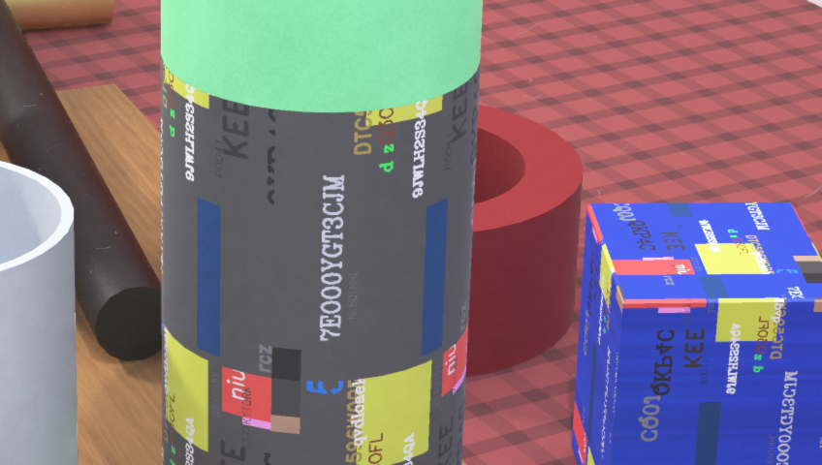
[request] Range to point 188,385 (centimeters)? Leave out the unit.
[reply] 68
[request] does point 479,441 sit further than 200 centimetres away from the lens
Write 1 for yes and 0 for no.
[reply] 0
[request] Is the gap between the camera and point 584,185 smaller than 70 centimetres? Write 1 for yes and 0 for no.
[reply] 0
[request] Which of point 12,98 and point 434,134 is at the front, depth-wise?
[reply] point 434,134
